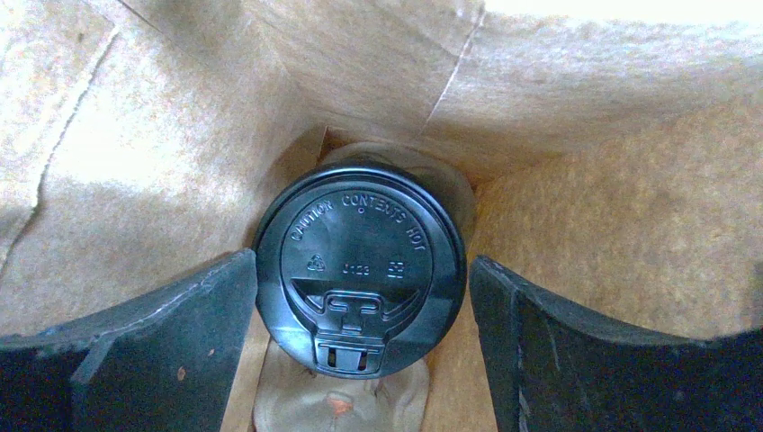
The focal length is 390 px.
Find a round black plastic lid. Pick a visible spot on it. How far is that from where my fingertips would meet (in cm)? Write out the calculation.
Where the fingertips would meet: pixel (362, 260), depth ≈ 14.9 cm
Round black plastic lid: pixel (358, 247), depth ≈ 15.4 cm
Forward = object depth - fingertip depth = 15.4 - 14.9 = 0.5 cm
Right of the fingertips ≈ -0.2 cm
Down from the fingertips ≈ -0.5 cm
Straight-line distance = √(forward² + right² + down²) = √(0.5² + (-0.2)² + (-0.5)²) = 0.7 cm
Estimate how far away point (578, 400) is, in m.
0.067
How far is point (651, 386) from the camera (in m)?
0.051
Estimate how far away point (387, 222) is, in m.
0.151
